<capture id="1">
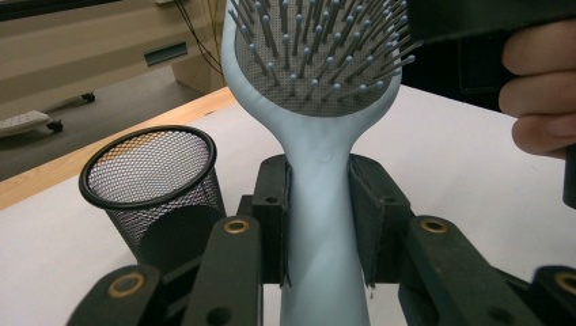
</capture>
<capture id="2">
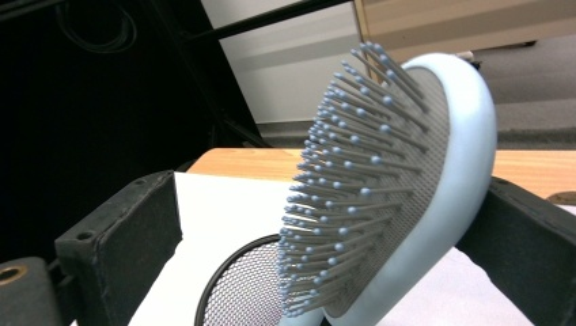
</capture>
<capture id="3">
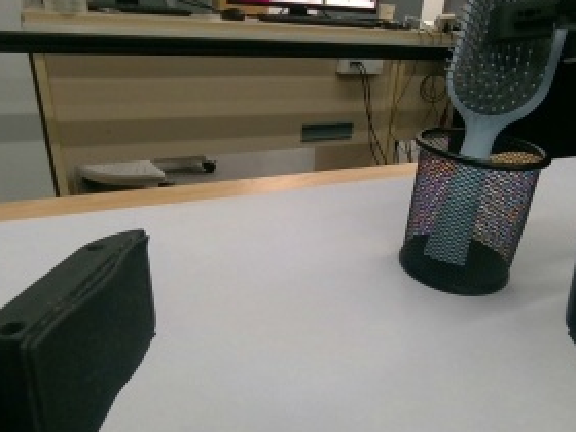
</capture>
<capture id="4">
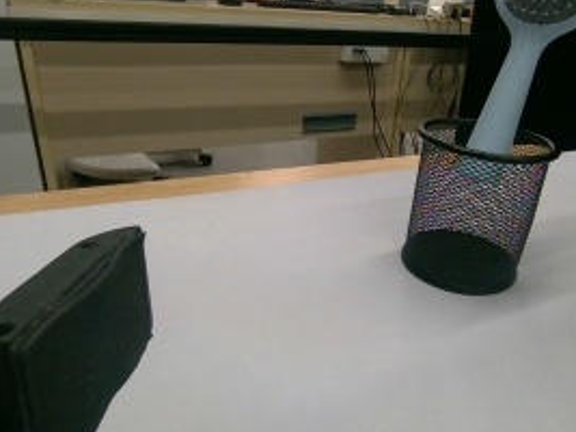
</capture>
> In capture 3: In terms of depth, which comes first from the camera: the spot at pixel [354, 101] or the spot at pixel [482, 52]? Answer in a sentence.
The spot at pixel [482, 52] is nearer.
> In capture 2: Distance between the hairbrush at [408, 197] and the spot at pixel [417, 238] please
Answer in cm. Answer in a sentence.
I'd say 1.0 centimetres.
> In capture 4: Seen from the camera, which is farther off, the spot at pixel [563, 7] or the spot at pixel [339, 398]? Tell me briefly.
The spot at pixel [563, 7], I'd say.
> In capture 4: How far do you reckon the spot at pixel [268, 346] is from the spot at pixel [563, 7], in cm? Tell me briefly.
Approximately 28.0 centimetres.
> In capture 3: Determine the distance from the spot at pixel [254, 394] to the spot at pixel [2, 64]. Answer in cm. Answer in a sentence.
It's about 126.2 centimetres.
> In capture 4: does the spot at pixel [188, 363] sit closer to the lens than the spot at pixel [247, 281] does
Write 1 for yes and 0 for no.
1
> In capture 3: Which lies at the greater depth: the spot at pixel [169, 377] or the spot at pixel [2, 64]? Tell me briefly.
the spot at pixel [2, 64]
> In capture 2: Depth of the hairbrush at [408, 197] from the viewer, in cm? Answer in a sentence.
I'd estimate 7.0 centimetres.
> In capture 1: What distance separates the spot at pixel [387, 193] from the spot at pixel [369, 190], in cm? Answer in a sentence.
My estimate is 0.5 centimetres.
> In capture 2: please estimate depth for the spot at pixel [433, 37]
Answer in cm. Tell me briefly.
Around 114.3 centimetres.
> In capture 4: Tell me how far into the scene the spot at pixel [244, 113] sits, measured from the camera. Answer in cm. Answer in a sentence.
The depth is 151.1 centimetres.
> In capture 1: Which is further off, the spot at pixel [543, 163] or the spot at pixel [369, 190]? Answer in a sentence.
The more distant is the spot at pixel [543, 163].
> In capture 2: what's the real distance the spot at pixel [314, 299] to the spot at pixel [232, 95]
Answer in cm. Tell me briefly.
Close to 142.4 centimetres.
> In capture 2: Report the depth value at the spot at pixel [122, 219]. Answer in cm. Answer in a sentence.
It's roughly 6.8 centimetres from the lens.
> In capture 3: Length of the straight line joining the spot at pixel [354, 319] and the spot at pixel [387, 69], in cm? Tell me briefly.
~148.4 centimetres
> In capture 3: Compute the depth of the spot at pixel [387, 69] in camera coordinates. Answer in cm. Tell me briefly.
Roughly 159.8 centimetres.
